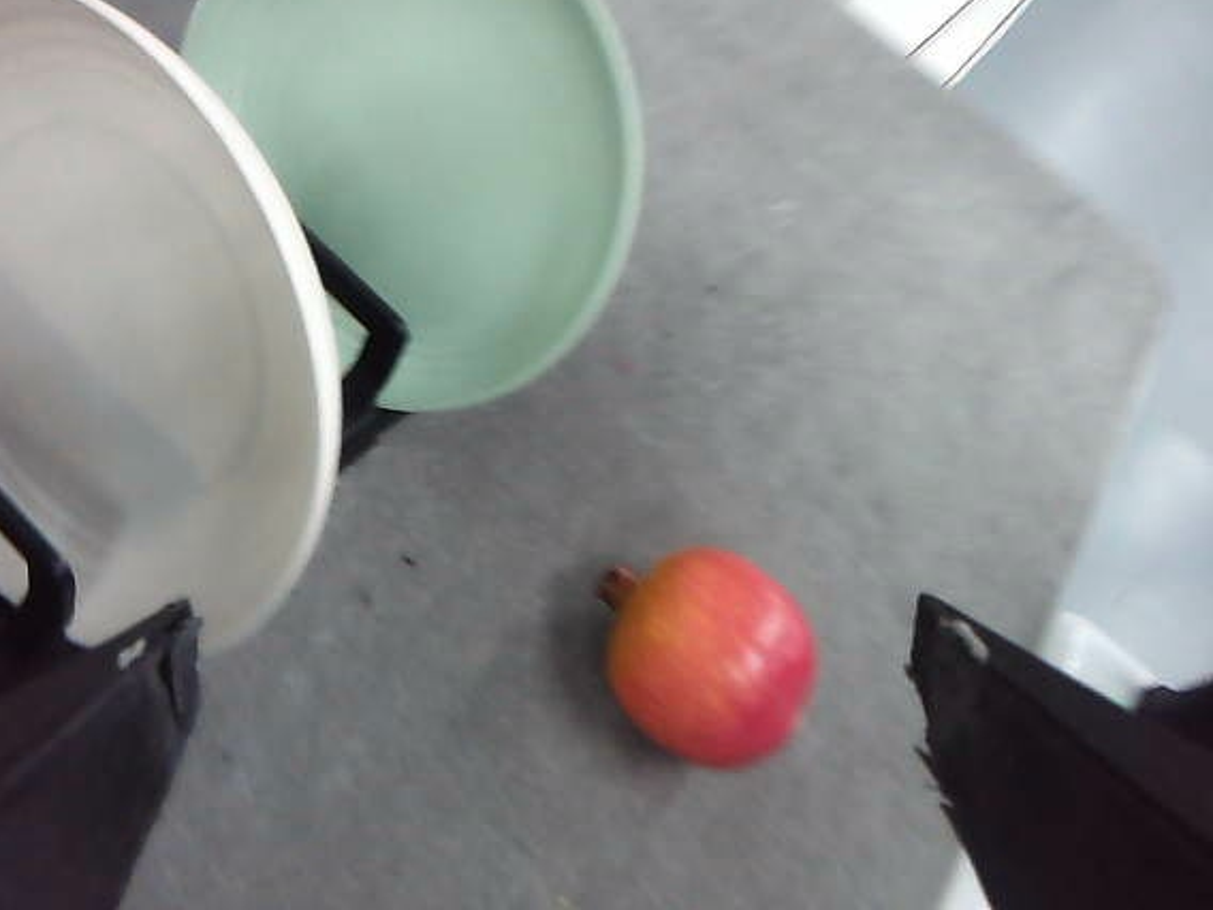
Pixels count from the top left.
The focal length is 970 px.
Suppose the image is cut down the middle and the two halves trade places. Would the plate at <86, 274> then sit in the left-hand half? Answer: No
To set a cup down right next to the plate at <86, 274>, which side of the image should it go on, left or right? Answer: Left
